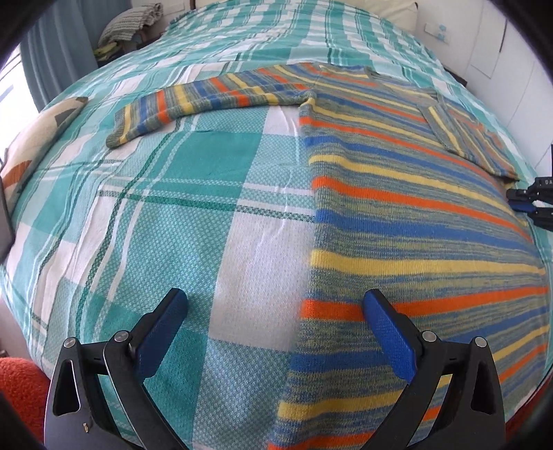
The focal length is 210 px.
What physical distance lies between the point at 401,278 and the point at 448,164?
0.532ft

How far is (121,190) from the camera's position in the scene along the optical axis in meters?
0.144

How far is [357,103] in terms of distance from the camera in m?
0.210

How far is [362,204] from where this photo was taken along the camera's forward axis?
135mm

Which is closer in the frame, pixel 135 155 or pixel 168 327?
pixel 168 327

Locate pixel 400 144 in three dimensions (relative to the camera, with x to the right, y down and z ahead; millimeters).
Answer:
(128, -86, 176)

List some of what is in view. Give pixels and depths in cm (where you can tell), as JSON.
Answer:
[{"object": "patterned pillow", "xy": [31, 145]}, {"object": "striped knit sweater", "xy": [408, 221], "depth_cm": 12.9}]

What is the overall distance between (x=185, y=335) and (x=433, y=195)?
0.680 ft

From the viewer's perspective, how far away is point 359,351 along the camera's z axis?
0.091m

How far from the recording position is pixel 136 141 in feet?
0.595

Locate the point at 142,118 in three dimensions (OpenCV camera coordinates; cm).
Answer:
(-15.9, -13.4, 19.6)

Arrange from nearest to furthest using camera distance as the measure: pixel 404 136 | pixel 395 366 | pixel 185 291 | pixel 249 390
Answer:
pixel 395 366
pixel 249 390
pixel 185 291
pixel 404 136

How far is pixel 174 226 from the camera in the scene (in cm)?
12.8

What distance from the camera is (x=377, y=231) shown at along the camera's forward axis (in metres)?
0.125

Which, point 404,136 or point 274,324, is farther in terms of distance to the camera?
point 404,136

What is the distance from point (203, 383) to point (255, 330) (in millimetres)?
42

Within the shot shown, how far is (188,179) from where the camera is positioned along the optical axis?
15.1 centimetres

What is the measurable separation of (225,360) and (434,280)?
13.4 cm
